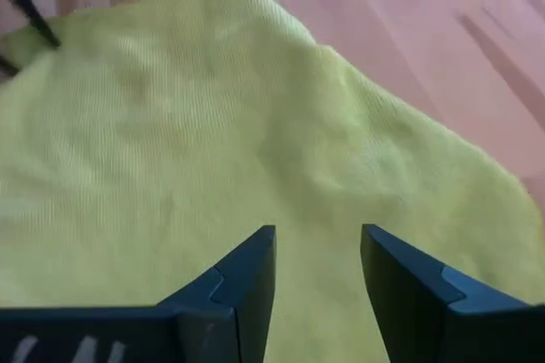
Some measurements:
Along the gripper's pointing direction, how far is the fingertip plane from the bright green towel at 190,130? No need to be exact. I'd say 9 cm.
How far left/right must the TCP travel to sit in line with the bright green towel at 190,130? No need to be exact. 7 cm to the left, roughly.
